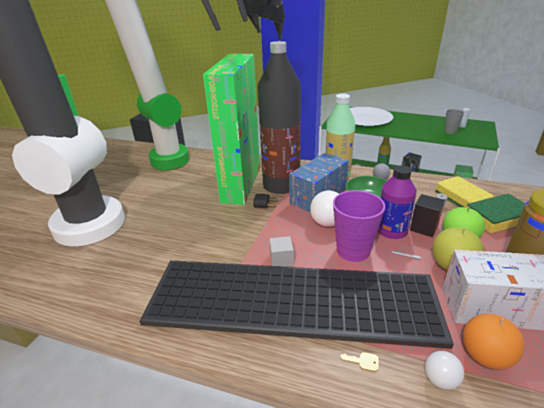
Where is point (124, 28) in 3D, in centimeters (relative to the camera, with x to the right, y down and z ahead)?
(-30.8, -36.7, 77.0)

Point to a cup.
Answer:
(354,229)

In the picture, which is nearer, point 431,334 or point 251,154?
point 431,334

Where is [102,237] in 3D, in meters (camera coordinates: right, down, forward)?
(-0.327, 0.065, 0.711)

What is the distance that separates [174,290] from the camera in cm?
57.5

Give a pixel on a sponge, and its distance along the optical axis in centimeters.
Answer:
(499,212), 70.1 centimeters

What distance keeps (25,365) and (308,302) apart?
1381 millimetres

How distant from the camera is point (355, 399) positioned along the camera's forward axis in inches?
17.38

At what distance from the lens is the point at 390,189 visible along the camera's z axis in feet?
2.121

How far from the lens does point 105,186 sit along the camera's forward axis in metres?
0.895

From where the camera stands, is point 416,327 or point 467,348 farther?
point 416,327

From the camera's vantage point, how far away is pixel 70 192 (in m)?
0.669

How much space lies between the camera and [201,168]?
3.137ft

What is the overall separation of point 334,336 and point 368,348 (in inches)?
1.88

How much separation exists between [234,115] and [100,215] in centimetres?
32.9

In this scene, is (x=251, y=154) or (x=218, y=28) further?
(x=251, y=154)

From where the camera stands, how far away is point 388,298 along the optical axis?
1.791ft

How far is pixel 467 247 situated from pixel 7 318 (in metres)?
0.720

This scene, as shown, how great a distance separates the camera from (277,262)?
2.054 feet

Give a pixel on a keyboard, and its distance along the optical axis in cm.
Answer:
(300,303), 54.4 cm

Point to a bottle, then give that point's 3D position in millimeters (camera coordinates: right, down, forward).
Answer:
(279, 120), at (15, -168, 740)
